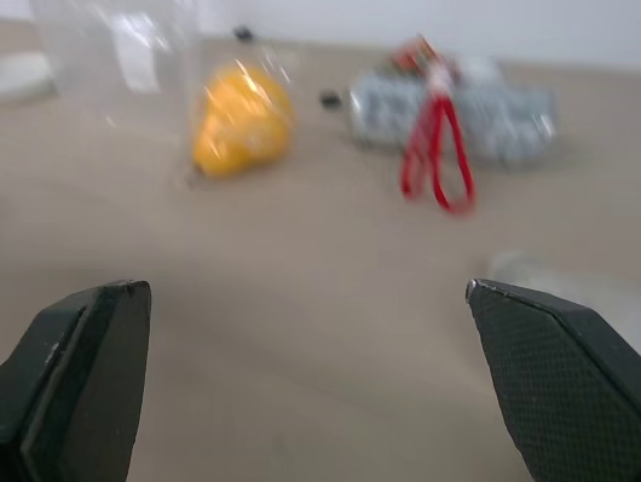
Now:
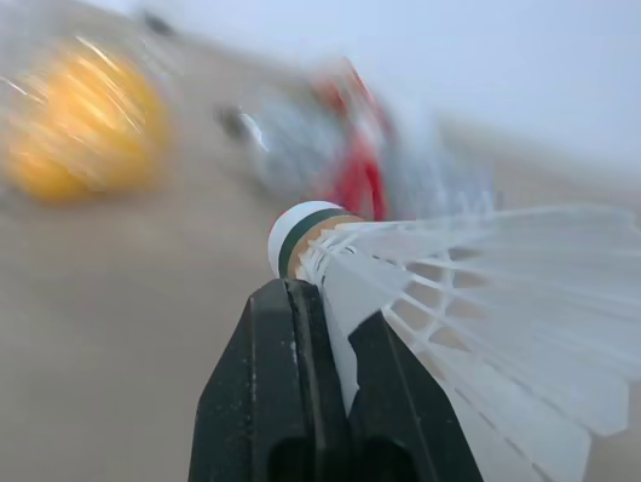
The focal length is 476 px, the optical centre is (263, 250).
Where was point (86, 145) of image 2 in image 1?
[246, 132]
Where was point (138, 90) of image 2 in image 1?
[271, 86]
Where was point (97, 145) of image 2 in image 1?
[253, 131]
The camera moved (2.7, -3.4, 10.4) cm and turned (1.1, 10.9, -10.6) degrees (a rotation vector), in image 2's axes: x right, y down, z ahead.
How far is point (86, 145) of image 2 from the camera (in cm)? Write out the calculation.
Same point in image 1: (246, 132)
Lens distortion: small
Without the rotation = (246, 132) rotated by (-1.1, -10.9, 10.6) degrees = (176, 130)
Disparity in x = 176 - 86 = 90 px
Pixels from centre = 176 - 263 = -87 px
Depth = (focal length * move right - pixels from centre * move ahead) / disparity = (476 * 2.7 - (-87) * 10.4) / 90 = (1285.2 - (-904.8)) / 90 = 2190 / 90 = 24.3 cm
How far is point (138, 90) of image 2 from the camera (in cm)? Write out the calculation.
Same point in image 1: (271, 86)
Lens distortion: small
Without the rotation = (271, 86) rotated by (-1.1, -10.9, 10.6) degrees = (210, 91)
Disparity in x = 210 - 138 = 72 px
Pixels from centre = 210 - 263 = -53 px
Depth = (focal length * move right - pixels from centre * move ahead) / disparity = (476 * 2.7 - (-53) * 10.4) / 72 = (1285.2 - (-551.2)) / 72 = 1836.4 / 72 = 25.5 cm
